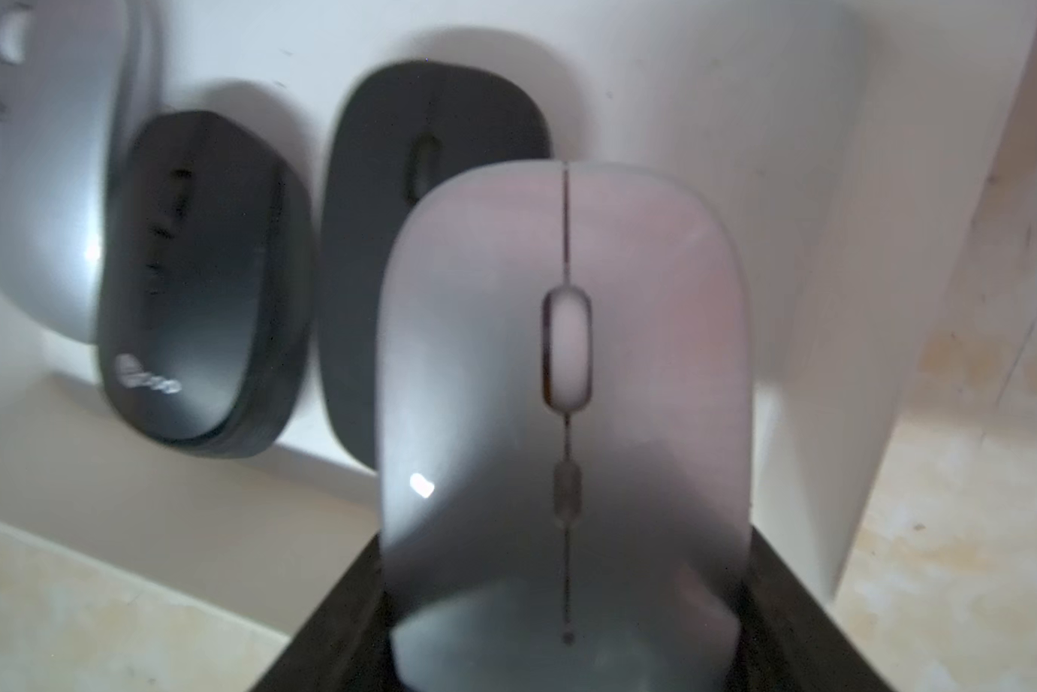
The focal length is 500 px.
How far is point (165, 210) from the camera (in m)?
0.135
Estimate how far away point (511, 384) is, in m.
0.069
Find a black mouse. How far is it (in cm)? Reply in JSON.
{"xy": [206, 295], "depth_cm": 13.2}
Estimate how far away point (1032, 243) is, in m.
0.122
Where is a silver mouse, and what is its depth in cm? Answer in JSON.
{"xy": [566, 386], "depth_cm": 6.9}
